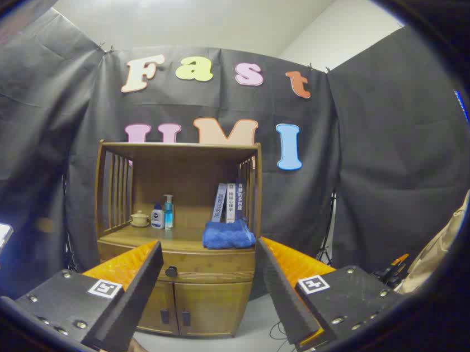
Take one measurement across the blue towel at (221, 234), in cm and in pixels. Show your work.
Actual size ≈ 16.1 cm
Edges: (202, 237), (251, 232)
Size in the image = √((251 - 202)² + (237 - 232)²) = 49 px
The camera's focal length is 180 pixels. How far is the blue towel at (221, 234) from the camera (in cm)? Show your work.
Distance = focal length · actual size / size in the image = 180 · 16.1 / 49 = 59.1 cm
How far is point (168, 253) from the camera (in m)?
0.512
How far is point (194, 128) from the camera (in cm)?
97.0
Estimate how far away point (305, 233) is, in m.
0.995
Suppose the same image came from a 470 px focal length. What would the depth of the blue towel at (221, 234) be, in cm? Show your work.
Distance = focal length · actual size / size in the image = 470 · 16.1 / 49 = 154.4 cm
